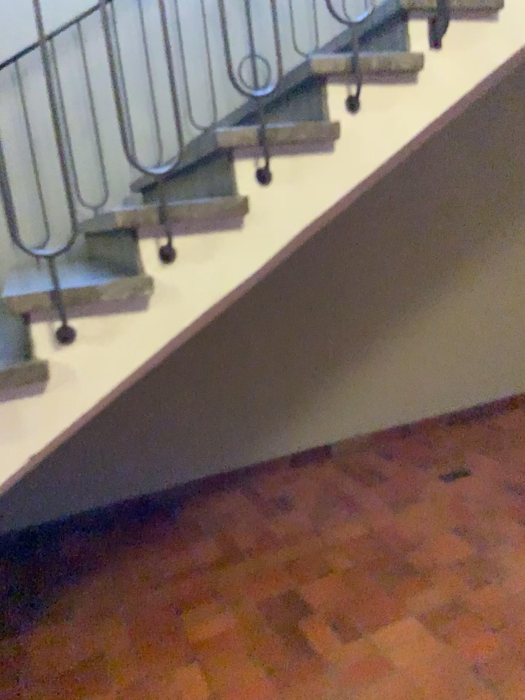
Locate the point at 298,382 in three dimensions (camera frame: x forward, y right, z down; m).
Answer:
(3.70, 0.23, 0.25)

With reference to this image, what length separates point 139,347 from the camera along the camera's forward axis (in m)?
1.58

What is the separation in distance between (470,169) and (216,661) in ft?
10.9

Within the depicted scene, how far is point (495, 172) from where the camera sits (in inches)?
157

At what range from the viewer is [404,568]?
2596 millimetres

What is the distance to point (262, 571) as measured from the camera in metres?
2.69

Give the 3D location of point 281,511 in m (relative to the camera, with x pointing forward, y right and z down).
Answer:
(3.23, 0.11, 0.93)

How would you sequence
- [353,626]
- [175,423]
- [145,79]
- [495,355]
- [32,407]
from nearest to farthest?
[32,407] → [353,626] → [145,79] → [175,423] → [495,355]

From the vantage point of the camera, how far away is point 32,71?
2.83 m

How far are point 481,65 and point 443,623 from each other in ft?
6.45

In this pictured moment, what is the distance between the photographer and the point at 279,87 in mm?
1747

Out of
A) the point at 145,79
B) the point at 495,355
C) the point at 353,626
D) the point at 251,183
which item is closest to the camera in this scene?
the point at 251,183

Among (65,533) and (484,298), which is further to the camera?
(484,298)

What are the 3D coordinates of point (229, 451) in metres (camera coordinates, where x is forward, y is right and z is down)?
(3.61, -0.19, 0.67)

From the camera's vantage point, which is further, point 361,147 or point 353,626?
point 353,626

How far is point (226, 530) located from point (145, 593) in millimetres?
584

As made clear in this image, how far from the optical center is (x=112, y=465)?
11.0 feet

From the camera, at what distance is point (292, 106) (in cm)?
173

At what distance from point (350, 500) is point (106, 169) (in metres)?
2.21

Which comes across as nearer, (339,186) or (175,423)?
(339,186)

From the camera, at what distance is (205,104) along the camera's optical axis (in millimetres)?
3172

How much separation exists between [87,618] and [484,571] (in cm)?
170

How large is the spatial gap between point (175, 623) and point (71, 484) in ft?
3.87
